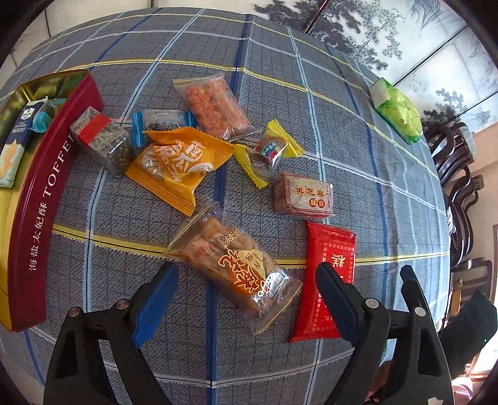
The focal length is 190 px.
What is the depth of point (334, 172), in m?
0.19
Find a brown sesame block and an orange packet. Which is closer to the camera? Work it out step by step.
Brown sesame block: pixel (303, 194), depth: about 14.5 cm
Orange packet: pixel (177, 162), depth: about 11.7 cm
Compare the depths: 11.7 < 14.5
Closer: orange packet
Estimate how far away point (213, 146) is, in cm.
12.5
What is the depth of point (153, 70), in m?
0.16
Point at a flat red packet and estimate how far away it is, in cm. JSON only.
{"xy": [315, 306], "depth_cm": 13.7}
